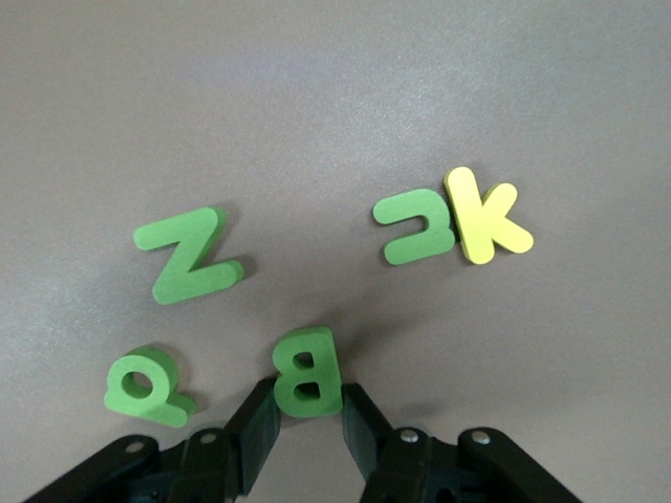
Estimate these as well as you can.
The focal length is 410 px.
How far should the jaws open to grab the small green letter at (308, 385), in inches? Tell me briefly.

Somewhere near 0.8 in.

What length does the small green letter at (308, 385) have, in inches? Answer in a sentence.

It's 1.3 in long.

